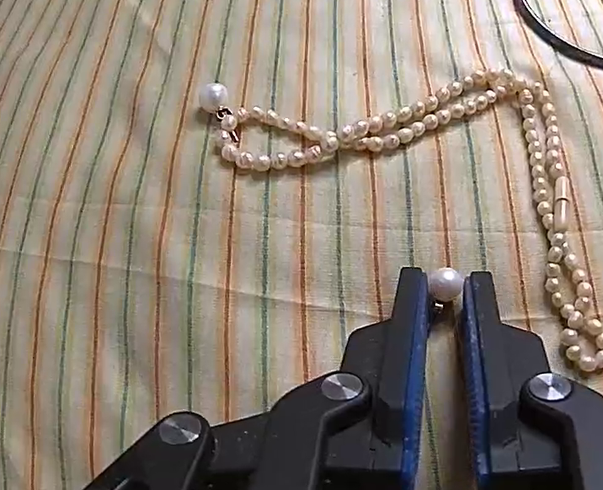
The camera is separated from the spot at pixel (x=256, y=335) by 123 mm.
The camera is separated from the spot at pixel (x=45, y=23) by 173 mm.
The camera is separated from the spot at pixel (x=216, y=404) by 118 mm.
